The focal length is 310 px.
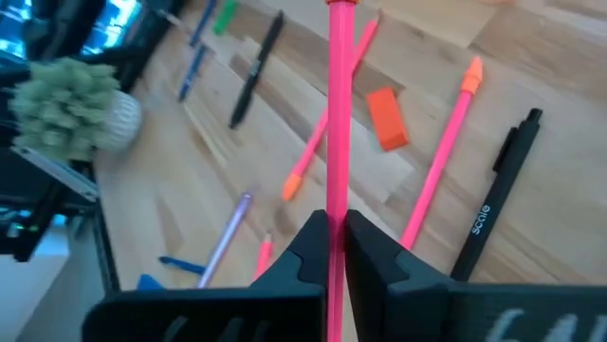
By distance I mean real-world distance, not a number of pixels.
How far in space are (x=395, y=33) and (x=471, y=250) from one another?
7.20 inches

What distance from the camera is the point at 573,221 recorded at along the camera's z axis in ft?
0.54

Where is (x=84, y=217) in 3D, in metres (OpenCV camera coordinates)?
(-1.992, 0.399, 2.689)

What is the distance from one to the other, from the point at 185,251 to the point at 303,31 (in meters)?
0.28

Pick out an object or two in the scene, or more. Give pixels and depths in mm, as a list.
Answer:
- long pink stick (339, 105): 94 mm
- black pen (498, 200): 181 mm
- purple pen (229, 238): 309 mm

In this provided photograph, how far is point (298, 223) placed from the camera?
0.874ft

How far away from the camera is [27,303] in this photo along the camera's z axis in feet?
8.92

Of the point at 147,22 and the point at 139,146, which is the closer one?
the point at 139,146

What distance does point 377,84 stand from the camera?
0.842ft

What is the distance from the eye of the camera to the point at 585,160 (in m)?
0.17

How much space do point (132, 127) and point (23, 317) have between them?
355.8 cm

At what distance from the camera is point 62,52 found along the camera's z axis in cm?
76.0

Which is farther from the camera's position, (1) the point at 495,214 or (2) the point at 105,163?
(2) the point at 105,163

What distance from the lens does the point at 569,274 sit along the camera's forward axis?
159mm

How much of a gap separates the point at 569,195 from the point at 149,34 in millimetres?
610

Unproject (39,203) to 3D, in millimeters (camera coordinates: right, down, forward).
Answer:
(-570, 67, 639)

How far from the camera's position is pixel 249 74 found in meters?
0.35

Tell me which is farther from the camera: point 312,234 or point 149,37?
point 149,37
